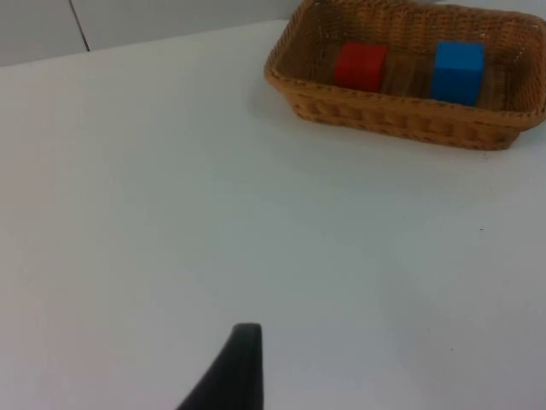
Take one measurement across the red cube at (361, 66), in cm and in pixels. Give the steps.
True size ≈ 5.1 cm
Edges: (336, 62), (383, 70)
Size in the image = sqrt((383 - 336)^2 + (70 - 62)^2) = 48 px
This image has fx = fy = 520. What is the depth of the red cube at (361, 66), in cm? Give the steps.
Distance = focal length * true size / size in the image = 520 * 5.1 / 48 = 55.2 cm
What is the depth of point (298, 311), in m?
0.45
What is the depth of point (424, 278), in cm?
46.2
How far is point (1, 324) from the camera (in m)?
0.45
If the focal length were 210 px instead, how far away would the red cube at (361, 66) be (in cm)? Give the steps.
Distance = focal length * true size / size in the image = 210 * 5.1 / 48 = 22.3 cm
